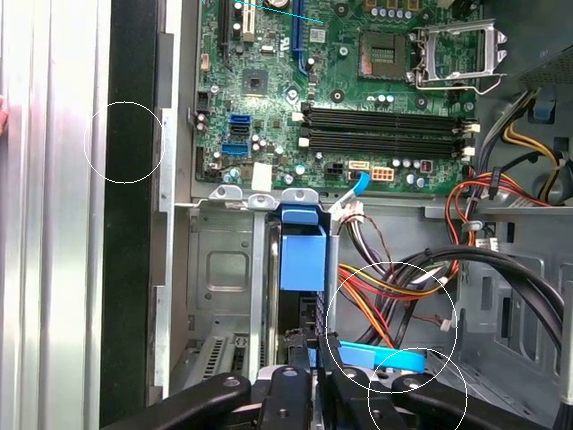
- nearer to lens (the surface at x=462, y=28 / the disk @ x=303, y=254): The disk @ x=303, y=254
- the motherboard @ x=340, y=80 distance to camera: 311 millimetres
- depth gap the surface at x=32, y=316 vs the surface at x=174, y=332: 63 millimetres
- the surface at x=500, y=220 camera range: 279 millimetres
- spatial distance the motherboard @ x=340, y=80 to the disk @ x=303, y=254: 203 millimetres
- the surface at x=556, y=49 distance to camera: 241 millimetres
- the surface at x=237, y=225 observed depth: 321 millimetres
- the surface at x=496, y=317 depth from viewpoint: 279 millimetres
